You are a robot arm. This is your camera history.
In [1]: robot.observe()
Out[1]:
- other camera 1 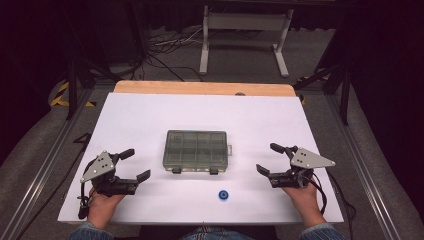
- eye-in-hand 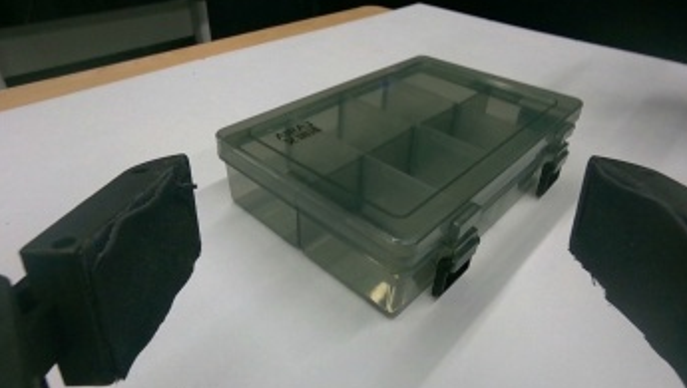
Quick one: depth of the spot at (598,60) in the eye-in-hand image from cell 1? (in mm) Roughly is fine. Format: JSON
{"answer_mm": 522}
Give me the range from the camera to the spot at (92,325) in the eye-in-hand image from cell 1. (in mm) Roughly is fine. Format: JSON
{"answer_mm": 65}
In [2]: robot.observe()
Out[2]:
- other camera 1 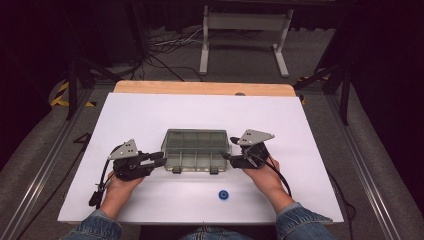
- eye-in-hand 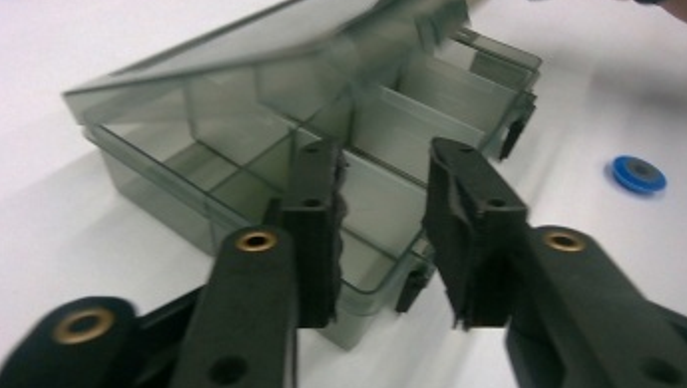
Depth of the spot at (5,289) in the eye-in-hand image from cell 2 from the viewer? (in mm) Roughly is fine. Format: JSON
{"answer_mm": 155}
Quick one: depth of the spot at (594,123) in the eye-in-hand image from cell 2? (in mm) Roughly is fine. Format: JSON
{"answer_mm": 283}
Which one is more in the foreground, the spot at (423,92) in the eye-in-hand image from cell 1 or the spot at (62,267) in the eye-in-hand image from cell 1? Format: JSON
{"answer": "spot at (62,267) in the eye-in-hand image from cell 1"}
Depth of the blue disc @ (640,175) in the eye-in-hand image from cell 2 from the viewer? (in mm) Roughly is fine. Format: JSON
{"answer_mm": 236}
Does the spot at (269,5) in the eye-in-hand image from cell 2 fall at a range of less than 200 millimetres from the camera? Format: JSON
{"answer": false}
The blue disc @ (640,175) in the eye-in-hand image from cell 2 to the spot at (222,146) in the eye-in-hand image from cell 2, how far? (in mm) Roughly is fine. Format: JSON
{"answer_mm": 226}
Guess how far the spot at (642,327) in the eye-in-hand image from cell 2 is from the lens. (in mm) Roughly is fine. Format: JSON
{"answer_mm": 52}
